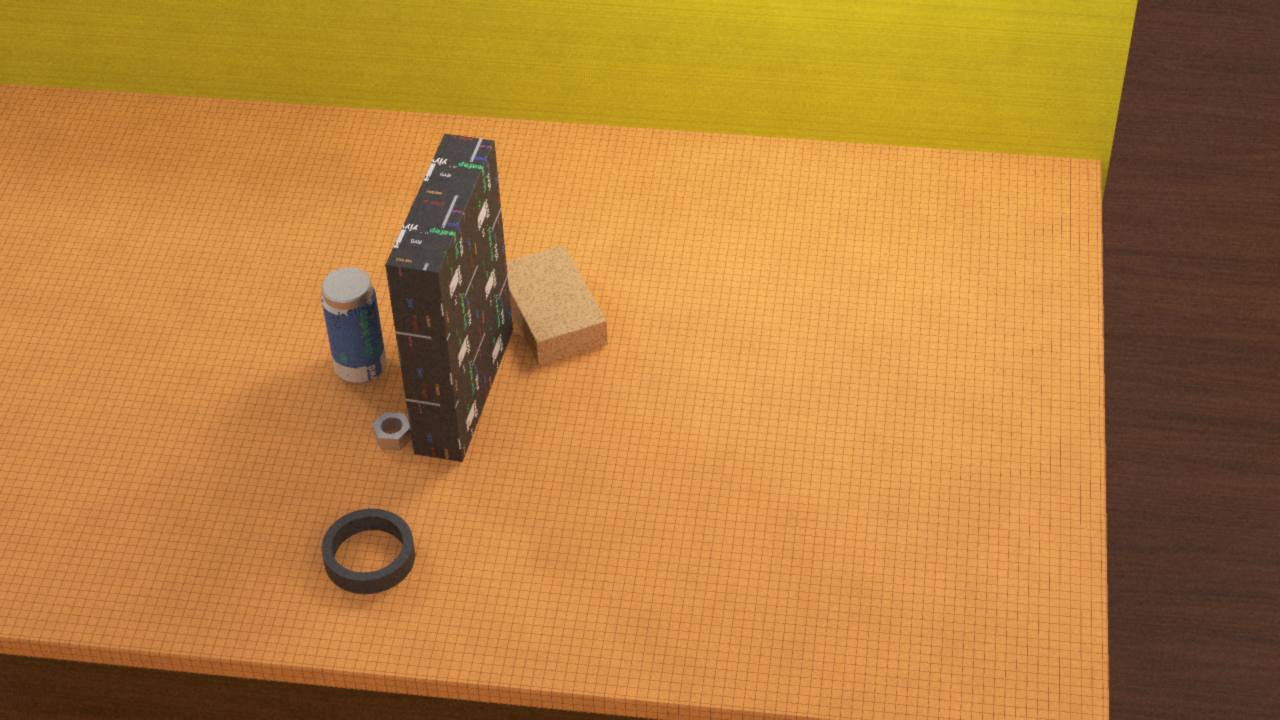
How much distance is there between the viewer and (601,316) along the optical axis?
2.514m

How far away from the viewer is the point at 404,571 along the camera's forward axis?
7.551 ft

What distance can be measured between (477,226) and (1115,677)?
1.257m

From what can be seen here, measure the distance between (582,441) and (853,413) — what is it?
0.308m

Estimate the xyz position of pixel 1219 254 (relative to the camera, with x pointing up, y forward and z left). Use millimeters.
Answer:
(176, 3628, -969)

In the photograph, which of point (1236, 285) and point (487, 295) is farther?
point (1236, 285)

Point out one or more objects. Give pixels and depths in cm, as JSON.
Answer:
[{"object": "nut", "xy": [392, 424], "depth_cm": 244.9}]

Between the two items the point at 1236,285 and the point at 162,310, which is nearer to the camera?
the point at 162,310

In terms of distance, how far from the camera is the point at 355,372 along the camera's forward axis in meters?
2.485

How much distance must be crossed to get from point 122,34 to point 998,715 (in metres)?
1.437

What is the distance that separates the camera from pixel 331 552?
2.305 metres

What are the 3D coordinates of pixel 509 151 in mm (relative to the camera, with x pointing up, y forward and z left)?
(267, 2778, 167)

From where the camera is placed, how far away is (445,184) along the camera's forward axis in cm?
229.5

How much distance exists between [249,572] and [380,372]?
0.306 metres

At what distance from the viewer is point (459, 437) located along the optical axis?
2388mm

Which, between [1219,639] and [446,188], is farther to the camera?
[1219,639]

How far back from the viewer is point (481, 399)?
2459 millimetres

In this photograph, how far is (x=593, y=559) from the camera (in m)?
2.320
